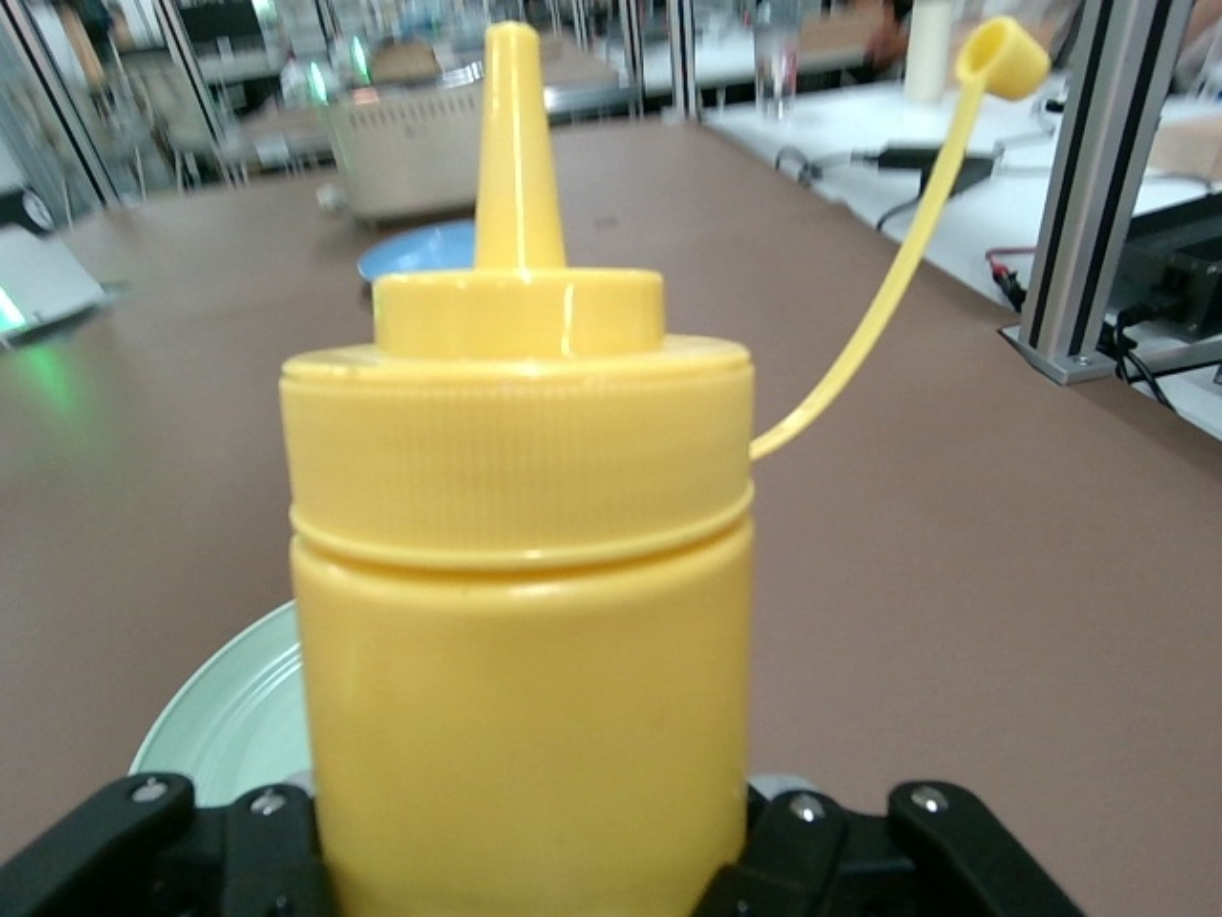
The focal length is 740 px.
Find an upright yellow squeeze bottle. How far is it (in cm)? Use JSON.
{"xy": [516, 631], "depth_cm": 7.3}
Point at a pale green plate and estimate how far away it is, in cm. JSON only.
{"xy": [210, 726], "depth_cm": 33.6}
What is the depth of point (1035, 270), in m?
0.526
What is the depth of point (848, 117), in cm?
133.5
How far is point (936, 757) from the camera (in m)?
0.299
